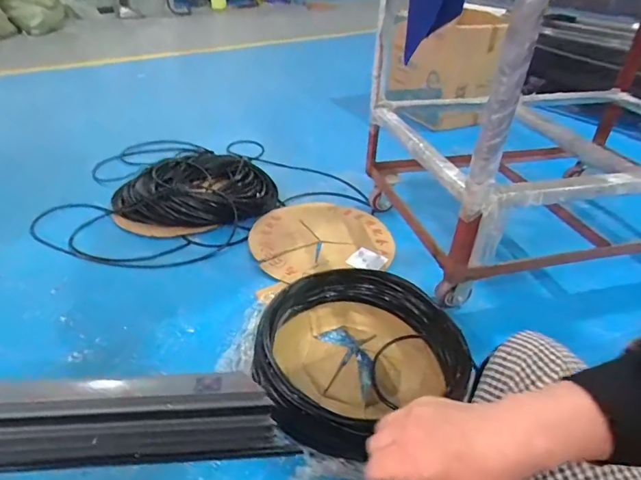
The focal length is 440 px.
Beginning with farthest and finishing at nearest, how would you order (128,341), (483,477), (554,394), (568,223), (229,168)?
(229,168) > (568,223) > (128,341) > (554,394) > (483,477)

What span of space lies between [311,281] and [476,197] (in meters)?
0.47

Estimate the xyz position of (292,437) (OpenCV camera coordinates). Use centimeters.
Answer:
(-5.7, 39.9, 88.7)

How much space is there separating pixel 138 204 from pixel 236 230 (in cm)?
33.9

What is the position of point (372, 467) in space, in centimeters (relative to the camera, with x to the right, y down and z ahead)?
(4.0, 17.6, 34.1)

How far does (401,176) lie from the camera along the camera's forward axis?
154.3 centimetres

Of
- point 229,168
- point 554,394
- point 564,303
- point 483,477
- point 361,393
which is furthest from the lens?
point 229,168

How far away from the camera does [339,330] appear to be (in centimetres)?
114.0

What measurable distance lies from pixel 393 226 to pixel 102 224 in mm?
970

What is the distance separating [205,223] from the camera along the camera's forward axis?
1.45 m

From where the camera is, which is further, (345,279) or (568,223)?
(568,223)

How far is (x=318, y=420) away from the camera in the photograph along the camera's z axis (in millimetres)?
841

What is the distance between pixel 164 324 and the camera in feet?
3.80

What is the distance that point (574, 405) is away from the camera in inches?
12.68

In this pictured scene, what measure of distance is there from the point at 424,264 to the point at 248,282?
52.6cm

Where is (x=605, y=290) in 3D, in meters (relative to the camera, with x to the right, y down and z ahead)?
(0.862, 0.155, 1.337)

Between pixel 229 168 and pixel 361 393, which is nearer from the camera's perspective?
pixel 361 393

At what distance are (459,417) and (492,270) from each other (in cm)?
87.2

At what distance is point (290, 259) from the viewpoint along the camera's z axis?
4.433 feet

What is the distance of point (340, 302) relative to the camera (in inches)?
47.18

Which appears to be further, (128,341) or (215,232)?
(215,232)

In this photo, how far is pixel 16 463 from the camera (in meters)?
0.41

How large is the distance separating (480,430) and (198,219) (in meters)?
1.26
